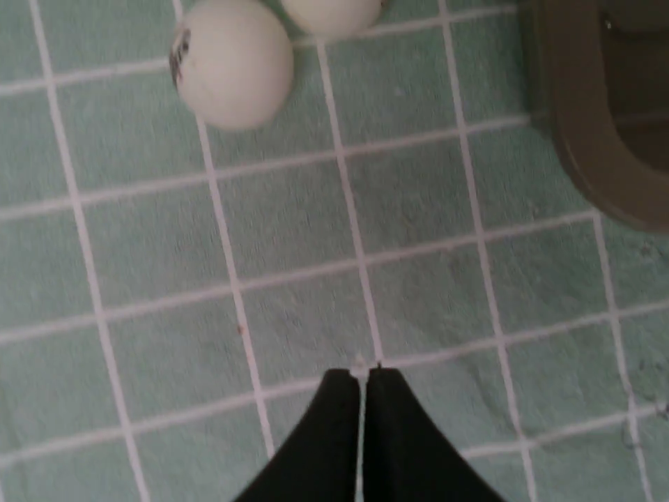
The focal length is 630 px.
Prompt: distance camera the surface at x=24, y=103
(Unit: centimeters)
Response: 22.0 centimetres

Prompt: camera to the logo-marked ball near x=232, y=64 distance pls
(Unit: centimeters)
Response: 19.6 centimetres

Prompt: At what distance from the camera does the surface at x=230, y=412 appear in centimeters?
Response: 22.9 centimetres

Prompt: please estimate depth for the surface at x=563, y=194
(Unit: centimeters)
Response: 24.2 centimetres

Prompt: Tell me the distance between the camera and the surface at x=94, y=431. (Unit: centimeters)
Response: 22.4 centimetres

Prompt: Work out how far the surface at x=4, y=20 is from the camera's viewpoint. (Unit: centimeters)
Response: 21.9 centimetres

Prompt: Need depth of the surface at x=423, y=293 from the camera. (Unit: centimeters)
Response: 23.7 centimetres

